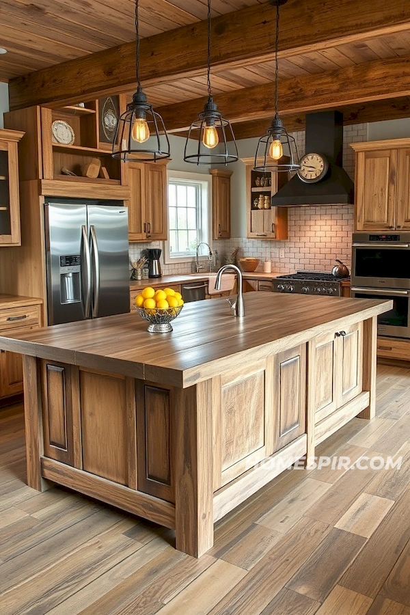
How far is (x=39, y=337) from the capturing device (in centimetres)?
301

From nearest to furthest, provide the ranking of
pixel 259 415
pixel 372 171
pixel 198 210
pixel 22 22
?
pixel 259 415 < pixel 22 22 < pixel 372 171 < pixel 198 210

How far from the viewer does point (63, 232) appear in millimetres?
5078

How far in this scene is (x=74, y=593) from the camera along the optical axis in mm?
2301

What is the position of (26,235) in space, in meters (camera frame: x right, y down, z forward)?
(-1.62, -0.66, 5.11)

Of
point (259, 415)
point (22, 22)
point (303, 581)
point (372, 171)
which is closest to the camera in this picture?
point (303, 581)

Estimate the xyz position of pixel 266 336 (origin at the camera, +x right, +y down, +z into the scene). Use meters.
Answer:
(0.33, 0.15, 2.98)

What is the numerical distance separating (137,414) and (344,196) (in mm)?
4511

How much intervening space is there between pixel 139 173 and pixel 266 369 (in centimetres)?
402

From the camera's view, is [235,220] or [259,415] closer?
[259,415]

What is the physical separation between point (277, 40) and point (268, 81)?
7.15 ft

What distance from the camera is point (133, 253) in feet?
22.4

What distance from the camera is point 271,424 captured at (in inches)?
126

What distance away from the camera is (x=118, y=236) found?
5.60 metres

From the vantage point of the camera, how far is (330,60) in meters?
4.84

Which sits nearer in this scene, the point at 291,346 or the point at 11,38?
the point at 291,346

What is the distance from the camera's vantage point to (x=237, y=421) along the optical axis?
2.88m

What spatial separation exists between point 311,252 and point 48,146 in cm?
377

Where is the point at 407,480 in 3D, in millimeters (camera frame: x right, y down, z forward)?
(1222, 1041, 3381)

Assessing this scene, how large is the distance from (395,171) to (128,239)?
294 cm

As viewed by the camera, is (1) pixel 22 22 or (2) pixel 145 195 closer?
(1) pixel 22 22

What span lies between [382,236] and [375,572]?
170 inches

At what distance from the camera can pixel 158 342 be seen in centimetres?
291
